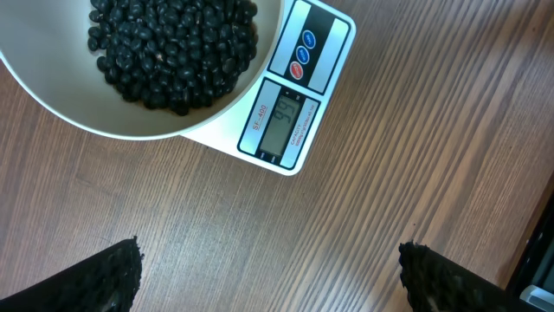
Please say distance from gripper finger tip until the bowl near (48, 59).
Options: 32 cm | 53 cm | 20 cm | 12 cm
20 cm
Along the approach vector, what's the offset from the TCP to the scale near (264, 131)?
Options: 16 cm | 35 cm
16 cm
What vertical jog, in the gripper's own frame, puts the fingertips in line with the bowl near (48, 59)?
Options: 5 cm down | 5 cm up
5 cm up
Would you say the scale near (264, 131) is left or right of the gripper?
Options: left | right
left
